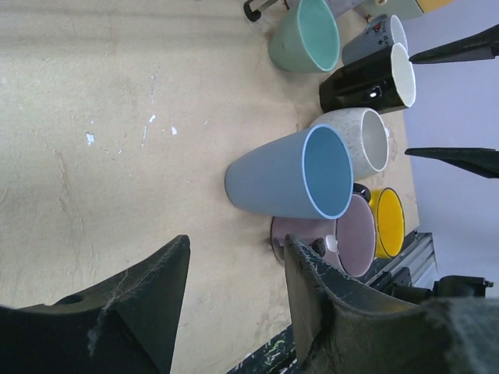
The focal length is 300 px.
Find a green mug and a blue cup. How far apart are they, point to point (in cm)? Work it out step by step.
Green mug: pixel (304, 46), depth ≈ 32.3 cm
Blue cup: pixel (299, 175), depth ≈ 22.4 cm
Gap across the image ≈ 14.5 cm
Depth gap = 32.3 − 22.4 = 9.9 cm
Distance = √(gap across the image² + depth gap²) = √(14.5² + 9.9²) = 17.6 cm
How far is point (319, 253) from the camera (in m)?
0.28
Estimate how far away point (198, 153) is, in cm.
28.5
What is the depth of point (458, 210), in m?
0.70
